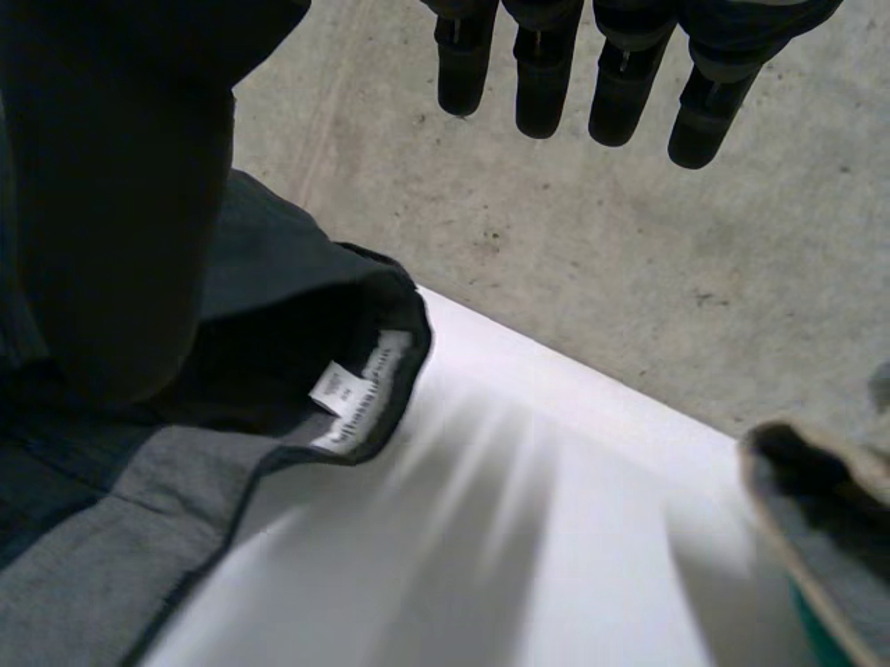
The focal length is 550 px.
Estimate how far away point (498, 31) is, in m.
0.494
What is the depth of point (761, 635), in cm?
24.2
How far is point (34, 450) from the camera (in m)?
0.176
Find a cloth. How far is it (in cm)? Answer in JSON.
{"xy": [125, 499], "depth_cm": 17.1}
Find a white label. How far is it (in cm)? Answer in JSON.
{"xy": [338, 392], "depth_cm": 24.1}
